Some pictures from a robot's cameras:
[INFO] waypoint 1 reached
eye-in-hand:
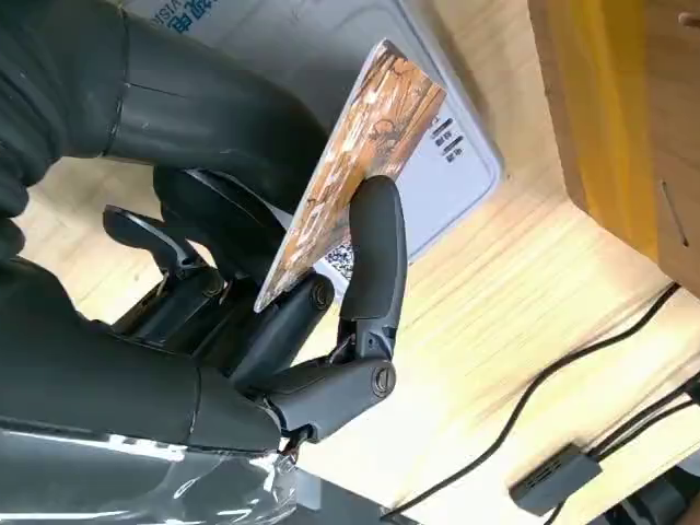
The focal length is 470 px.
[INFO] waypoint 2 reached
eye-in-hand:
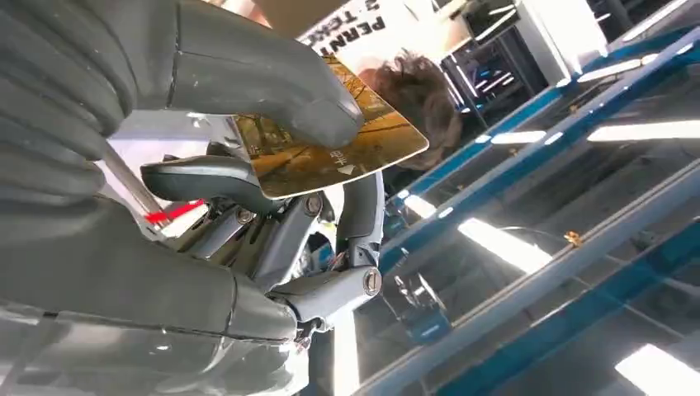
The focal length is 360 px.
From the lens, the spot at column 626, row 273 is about 1942 mm away.
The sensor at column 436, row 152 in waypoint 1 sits 160 mm from the camera.
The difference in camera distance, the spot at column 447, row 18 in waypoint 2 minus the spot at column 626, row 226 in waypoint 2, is 537 mm.
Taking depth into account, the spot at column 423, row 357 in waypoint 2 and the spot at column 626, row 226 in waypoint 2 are 1574 mm apart.
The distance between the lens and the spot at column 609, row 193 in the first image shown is 192 mm.
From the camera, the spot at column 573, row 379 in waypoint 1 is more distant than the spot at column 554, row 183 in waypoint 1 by 117 mm.
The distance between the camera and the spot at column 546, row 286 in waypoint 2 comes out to 2333 mm.
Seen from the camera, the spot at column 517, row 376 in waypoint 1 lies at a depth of 312 mm.
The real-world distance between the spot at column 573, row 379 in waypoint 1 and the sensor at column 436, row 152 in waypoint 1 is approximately 257 mm.
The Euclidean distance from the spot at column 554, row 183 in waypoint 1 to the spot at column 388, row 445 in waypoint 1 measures 193 mm.
